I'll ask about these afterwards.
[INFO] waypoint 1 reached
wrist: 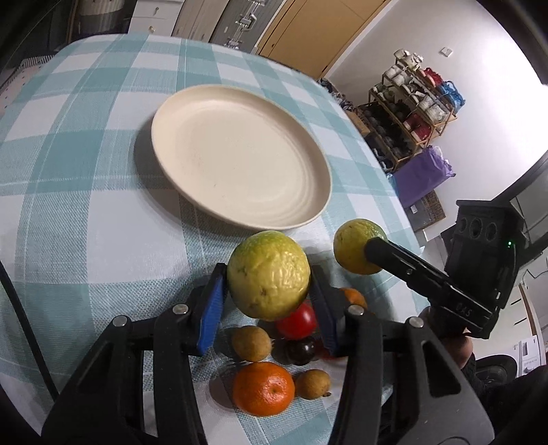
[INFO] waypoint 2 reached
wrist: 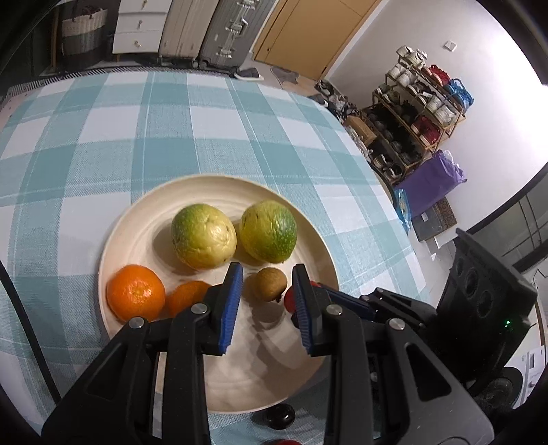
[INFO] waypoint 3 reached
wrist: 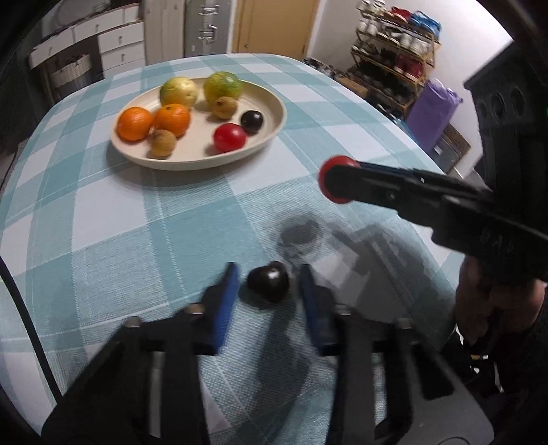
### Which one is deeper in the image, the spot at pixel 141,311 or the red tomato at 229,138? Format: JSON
{"estimate": "red tomato at 229,138"}

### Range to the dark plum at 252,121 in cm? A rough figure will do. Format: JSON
{"estimate_cm": 20}

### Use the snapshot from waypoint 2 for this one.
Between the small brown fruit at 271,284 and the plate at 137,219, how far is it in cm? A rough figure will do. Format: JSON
{"estimate_cm": 11}

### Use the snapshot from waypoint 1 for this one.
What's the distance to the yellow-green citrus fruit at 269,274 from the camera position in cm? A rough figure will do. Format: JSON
{"estimate_cm": 9}

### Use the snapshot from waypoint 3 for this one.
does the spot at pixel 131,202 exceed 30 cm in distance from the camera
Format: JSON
{"estimate": false}

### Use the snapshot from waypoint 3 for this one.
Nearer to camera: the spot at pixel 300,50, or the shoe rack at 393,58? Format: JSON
{"estimate": "shoe rack at 393,58"}

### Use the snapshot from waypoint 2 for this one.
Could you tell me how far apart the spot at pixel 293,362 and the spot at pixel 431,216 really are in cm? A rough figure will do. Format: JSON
{"estimate_cm": 162}

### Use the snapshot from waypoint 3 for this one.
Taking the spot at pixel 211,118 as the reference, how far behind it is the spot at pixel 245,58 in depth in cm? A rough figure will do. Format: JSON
{"estimate_cm": 20}

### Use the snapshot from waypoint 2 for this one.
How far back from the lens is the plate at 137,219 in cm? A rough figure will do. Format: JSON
{"estimate_cm": 14}

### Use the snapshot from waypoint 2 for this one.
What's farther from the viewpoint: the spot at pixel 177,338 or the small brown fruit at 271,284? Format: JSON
{"estimate": "small brown fruit at 271,284"}

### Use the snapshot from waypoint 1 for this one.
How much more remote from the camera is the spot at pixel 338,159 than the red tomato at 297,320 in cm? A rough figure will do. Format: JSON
{"estimate_cm": 20}

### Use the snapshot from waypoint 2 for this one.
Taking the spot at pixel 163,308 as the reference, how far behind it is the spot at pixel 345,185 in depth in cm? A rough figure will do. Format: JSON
{"estimate_cm": 20}

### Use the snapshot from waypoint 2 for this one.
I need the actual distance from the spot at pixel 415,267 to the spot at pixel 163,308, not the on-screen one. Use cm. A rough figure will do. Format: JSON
{"estimate_cm": 39}

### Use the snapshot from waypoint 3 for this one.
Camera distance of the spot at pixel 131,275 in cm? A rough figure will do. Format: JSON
{"estimate_cm": 12}

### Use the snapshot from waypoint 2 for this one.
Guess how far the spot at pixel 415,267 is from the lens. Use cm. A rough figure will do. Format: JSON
{"estimate_cm": 31}

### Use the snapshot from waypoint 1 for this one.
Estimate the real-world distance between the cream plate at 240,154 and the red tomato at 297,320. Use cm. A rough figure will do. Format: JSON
{"estimate_cm": 17}

